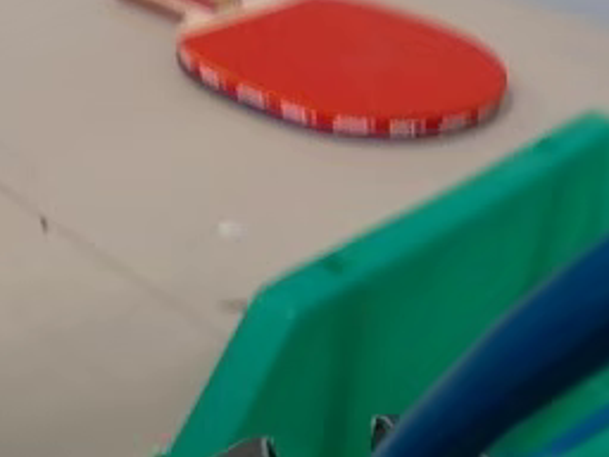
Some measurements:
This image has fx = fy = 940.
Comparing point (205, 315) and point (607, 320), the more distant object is point (205, 315).
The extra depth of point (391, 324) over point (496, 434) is 14.7 centimetres.
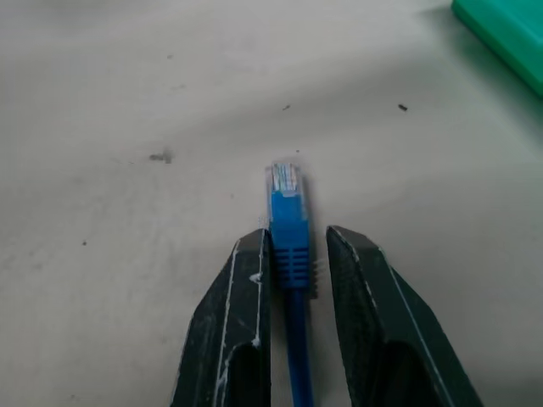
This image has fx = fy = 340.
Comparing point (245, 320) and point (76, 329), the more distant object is point (76, 329).
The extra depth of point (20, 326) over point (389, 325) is 3.2 centimetres.
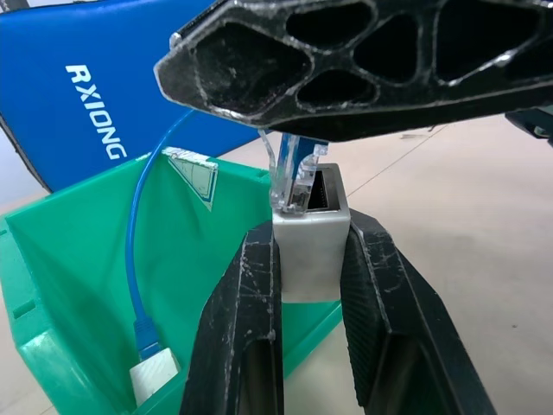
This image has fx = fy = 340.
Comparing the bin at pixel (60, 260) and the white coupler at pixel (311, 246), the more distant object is the bin.
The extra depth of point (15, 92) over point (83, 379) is 19.7 centimetres.
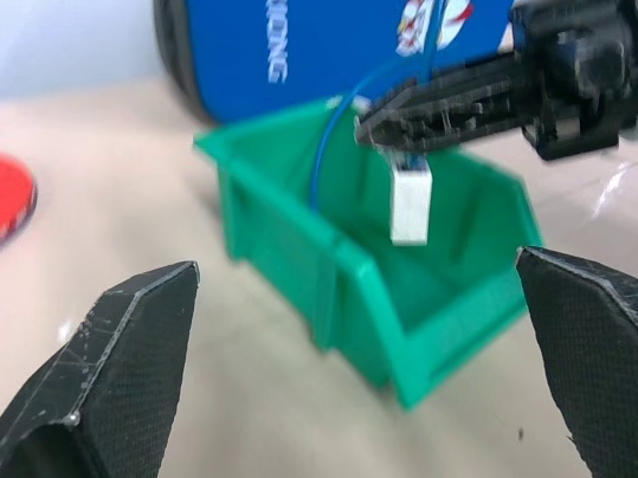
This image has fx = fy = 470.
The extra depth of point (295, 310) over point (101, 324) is 20.1 centimetres.
